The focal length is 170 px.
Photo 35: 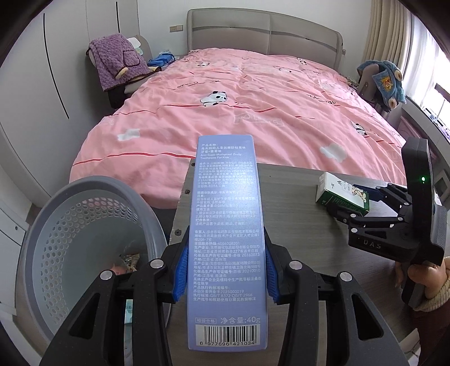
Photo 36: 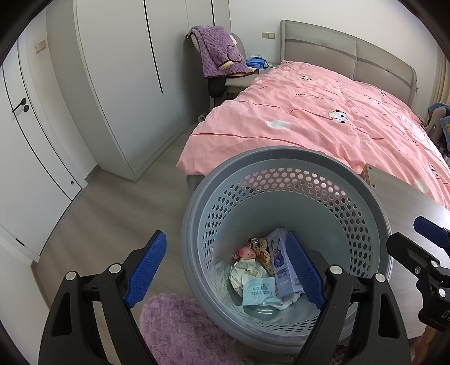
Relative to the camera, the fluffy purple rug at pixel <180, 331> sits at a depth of 21 cm.
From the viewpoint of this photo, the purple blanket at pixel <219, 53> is 94 cm away.
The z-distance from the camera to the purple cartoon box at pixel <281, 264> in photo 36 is 32 cm.
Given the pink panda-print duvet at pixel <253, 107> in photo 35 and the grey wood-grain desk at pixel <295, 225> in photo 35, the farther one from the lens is the pink panda-print duvet.
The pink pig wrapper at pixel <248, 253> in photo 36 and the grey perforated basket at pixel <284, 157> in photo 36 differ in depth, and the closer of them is the grey perforated basket.
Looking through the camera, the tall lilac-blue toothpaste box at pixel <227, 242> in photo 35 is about 9 cm away.
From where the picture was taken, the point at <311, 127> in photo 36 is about 44 cm away.
